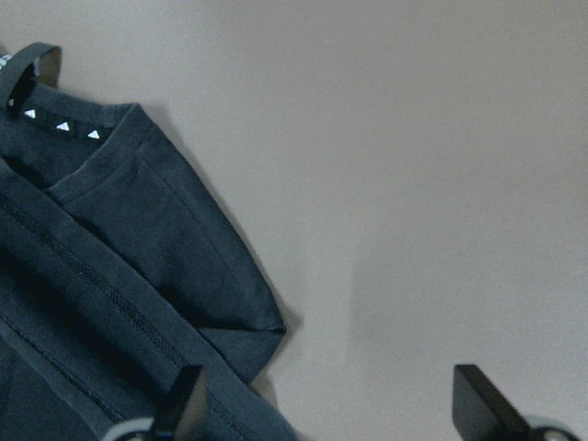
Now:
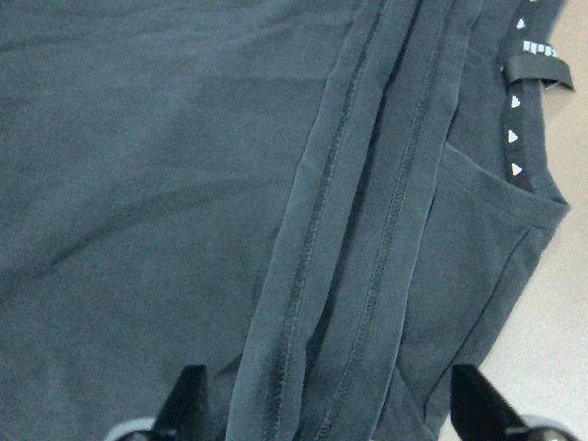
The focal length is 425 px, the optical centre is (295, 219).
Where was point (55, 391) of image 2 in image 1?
out of view
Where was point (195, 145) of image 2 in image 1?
out of view
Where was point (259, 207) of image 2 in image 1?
out of view
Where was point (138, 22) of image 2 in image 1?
out of view
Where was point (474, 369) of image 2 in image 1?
on the gripper
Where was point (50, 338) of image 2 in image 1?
out of view
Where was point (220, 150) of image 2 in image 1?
out of view
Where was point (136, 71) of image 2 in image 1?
out of view
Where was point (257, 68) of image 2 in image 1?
out of view
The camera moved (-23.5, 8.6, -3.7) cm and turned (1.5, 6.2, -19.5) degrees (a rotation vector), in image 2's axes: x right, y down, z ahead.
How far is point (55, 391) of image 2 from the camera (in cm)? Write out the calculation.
Same point in image 1: out of view, so can't triangulate
Depth by eye: about 19.8 cm
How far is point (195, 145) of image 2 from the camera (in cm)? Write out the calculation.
Same point in image 1: out of view, so can't triangulate
Depth by eye: about 24.1 cm
